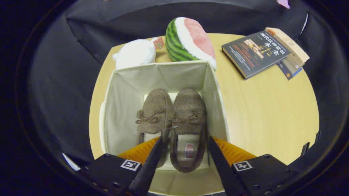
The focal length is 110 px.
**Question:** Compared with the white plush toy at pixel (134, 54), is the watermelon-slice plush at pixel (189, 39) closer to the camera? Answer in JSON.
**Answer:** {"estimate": true}

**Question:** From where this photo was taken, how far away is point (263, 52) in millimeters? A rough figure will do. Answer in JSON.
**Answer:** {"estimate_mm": 264}

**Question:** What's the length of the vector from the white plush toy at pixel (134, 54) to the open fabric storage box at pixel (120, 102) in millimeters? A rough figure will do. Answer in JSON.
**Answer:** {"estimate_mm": 187}

